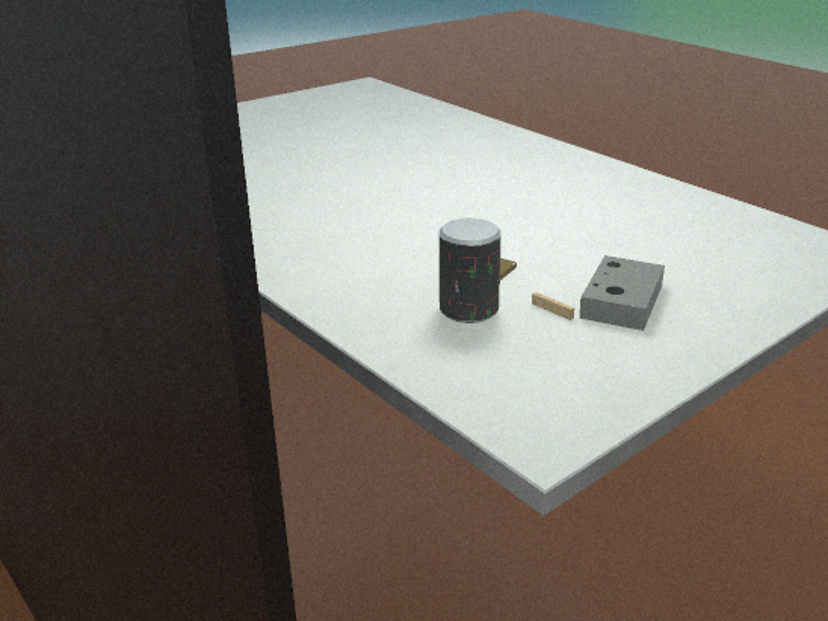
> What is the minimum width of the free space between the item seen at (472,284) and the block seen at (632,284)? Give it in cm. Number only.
9.9
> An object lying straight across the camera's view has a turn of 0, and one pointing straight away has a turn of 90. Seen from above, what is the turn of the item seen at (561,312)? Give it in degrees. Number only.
46
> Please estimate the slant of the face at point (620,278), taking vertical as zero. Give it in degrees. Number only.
89
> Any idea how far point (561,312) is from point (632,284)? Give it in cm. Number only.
9.7
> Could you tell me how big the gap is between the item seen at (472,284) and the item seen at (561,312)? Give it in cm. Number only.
4.3
